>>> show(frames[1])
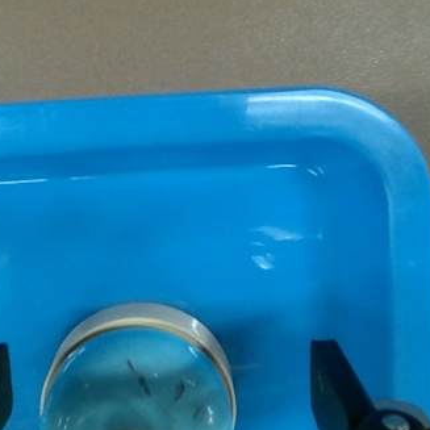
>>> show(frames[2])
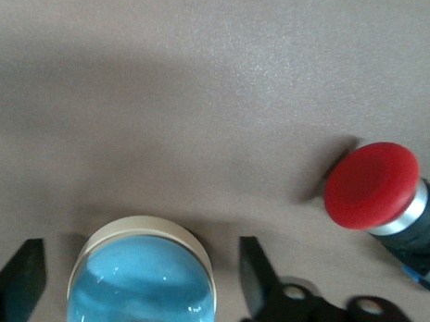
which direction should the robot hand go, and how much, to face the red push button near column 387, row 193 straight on Right 89 mm; up 36 mm
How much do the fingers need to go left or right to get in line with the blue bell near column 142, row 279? Right 2 mm
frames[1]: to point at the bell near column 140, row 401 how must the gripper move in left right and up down Left 5 mm; down 4 mm
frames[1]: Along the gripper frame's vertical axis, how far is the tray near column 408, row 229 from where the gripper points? Up 43 mm
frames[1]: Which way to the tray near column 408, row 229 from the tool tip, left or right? Right
